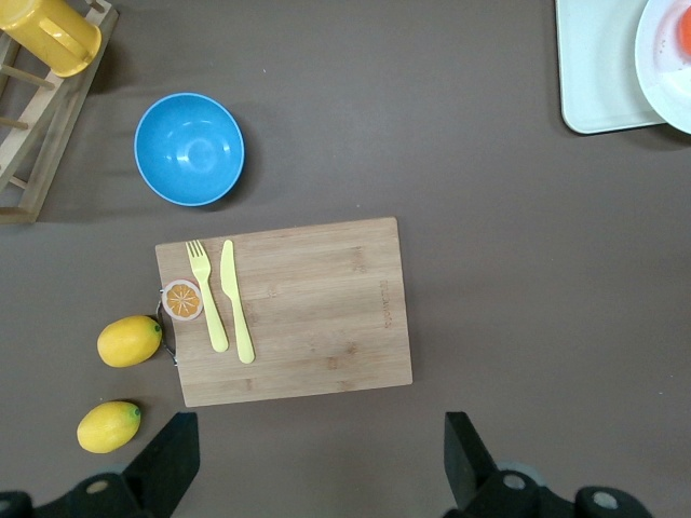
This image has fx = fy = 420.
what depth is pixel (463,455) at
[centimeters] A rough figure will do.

12 centimeters

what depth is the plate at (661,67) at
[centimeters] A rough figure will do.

54 centimeters

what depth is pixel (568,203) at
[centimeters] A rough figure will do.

57 centimeters

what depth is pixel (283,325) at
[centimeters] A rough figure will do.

58 centimeters

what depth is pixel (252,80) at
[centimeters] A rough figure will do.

55 centimeters

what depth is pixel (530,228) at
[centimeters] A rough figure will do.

57 centimeters

